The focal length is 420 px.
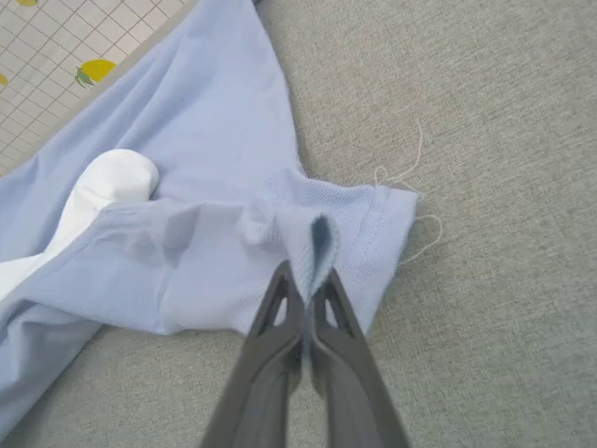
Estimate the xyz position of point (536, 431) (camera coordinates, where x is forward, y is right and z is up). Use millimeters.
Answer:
(129, 75, -65)

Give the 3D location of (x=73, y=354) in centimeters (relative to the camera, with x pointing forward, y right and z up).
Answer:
(26.3, -14.6, -8.5)

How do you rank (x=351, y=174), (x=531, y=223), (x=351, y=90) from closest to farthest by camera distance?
(x=531, y=223) → (x=351, y=174) → (x=351, y=90)

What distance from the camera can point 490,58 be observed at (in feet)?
0.575

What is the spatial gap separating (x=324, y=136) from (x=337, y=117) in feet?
0.038

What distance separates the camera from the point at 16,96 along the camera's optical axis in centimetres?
103.9

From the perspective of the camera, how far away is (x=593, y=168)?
139 mm

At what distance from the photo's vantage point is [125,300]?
21.8cm

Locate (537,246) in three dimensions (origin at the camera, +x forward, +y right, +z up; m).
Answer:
(0.142, 0.081, -0.008)

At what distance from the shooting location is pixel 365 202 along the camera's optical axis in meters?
0.168

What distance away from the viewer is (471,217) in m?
0.157

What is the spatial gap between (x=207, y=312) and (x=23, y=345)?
0.452ft

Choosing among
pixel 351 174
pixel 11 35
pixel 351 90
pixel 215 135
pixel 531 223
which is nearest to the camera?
pixel 531 223

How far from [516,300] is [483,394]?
34mm

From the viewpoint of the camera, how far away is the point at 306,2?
0.902ft

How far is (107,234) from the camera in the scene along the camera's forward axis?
22.5cm

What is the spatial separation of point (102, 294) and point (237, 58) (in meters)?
0.164

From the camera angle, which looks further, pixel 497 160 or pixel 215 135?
pixel 215 135

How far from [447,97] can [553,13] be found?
0.051 metres

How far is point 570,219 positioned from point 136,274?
0.195 meters

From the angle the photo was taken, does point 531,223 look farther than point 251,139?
No

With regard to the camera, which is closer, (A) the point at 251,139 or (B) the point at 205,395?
(B) the point at 205,395

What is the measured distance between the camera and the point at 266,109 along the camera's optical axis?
0.234 metres
